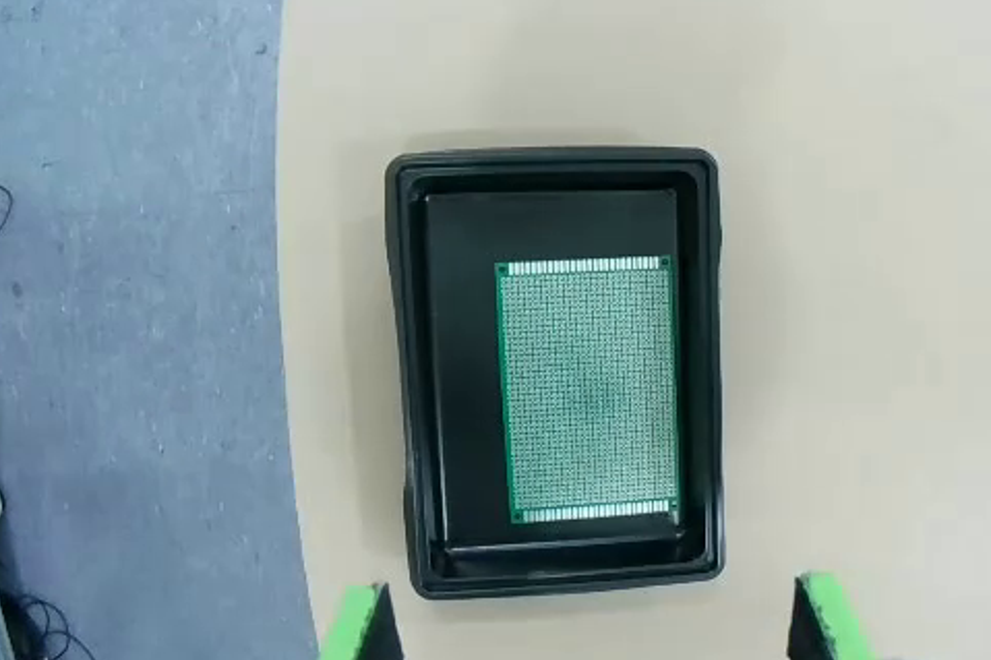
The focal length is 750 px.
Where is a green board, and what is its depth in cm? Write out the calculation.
Pixel: (586, 327)
Endpoints: (584, 259), (594, 517)
Span in the image = √((594 − 584)² + (517 − 259)²) = 258 px
Real span ≈ 11.9 cm
Depth = focal length × real span / span in the image = 750 × 11.9 / 258 = 34.6 cm
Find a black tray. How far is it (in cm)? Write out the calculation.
Pixel: (466, 210)
Endpoints: (549, 149), (568, 590)
Span in the image = √((568 − 549)² + (590 − 149)²) = 441 px
Real span ≈ 19.0 cm
Depth = focal length × real span / span in the image = 750 × 19.0 / 441 = 32.3 cm
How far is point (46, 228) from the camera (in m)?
1.067
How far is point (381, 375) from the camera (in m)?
0.328
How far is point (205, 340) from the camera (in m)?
1.129
